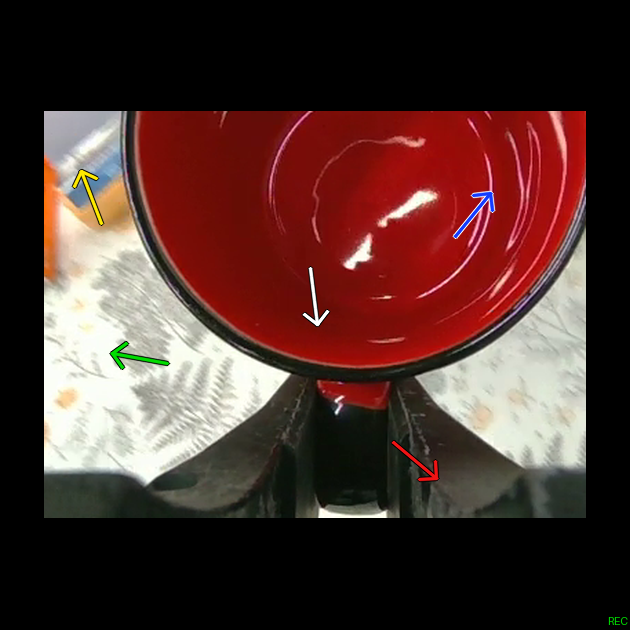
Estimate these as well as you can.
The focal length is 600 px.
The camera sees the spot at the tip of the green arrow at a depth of 52.8 cm.
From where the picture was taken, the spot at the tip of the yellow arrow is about 61.7 cm away.
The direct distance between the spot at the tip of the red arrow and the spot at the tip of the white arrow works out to 6.1 cm.
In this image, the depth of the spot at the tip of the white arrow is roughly 13.0 cm.
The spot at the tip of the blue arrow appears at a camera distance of 13.4 cm.
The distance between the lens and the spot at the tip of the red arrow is 7.5 cm.
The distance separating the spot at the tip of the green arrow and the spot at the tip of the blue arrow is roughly 45.2 cm.
